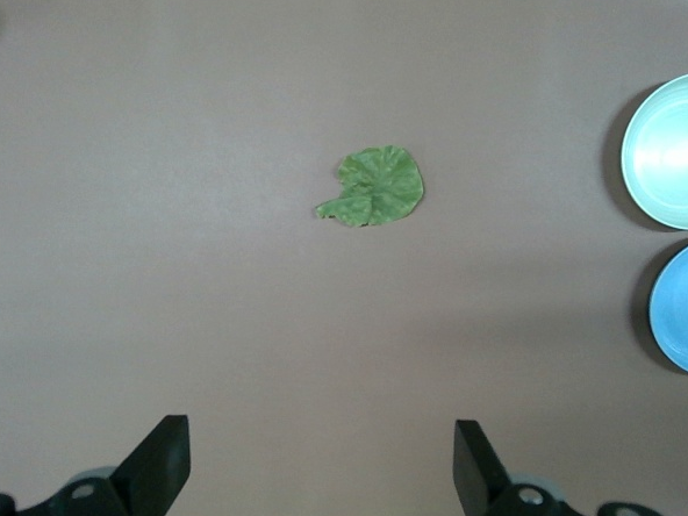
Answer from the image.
Question: In this photo, does the point at <119, 54> lie less than 100 cm from the point the shot was taken from? Write 1 for yes and 0 for no.
Answer: 1

Question: Find the depth of the point at <329, 305>. No need to be exact.
Answer: ~64 cm

Question: Which one is closer to the lens, the point at <481, 470> or the point at <104, 407>, in this image?
Answer: the point at <481, 470>

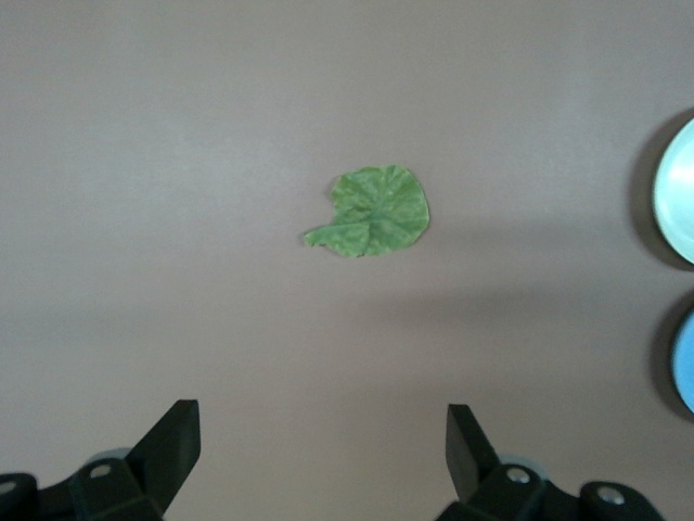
Question: In this photo, does the point at <624, 215> lie less than 30 cm from the point the shot was taken from? Write 1 for yes and 0 for no.
Answer: 0

Question: Find the depth of the point at <326, 348>. No need to be exact.
Answer: ~53 cm

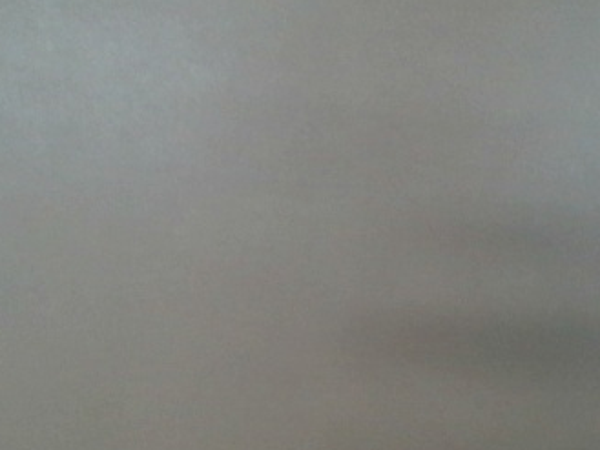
Question: In this photo, does the point at <489, 332> lie less than 80 cm from the point the shot was taken from? Write 1 for yes and 0 for no.
Answer: 1

Question: Find the depth of the point at <389, 57>. No need to be exact.
Answer: ~56 cm

